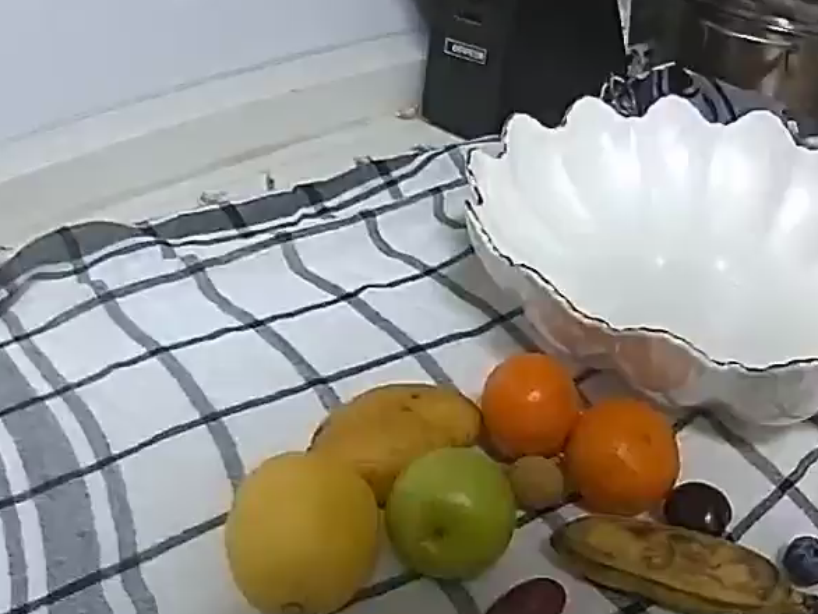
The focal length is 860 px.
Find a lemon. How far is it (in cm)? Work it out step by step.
Location: (303, 515)
Opposite edges: (225, 535), (377, 535)
Size in pixels = 377 - 225 = 152 px
Real size: about 5.2 cm
Distance from the camera = focal length * real size / size in pixels = 860 * 5.2 / 152 = 29.4 cm
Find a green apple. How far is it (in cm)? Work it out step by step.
Location: (451, 515)
Opposite edges: (387, 530), (514, 498)
Size in pixels = sqrt((514 - 387)^2 + (530 - 498)^2) = 131 px
Real size: about 4.8 cm
Distance from the camera = focal length * real size / size in pixels = 860 * 4.8 / 131 = 31.5 cm
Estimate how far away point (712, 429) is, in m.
0.373
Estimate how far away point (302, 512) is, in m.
0.286
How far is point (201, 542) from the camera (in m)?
0.342
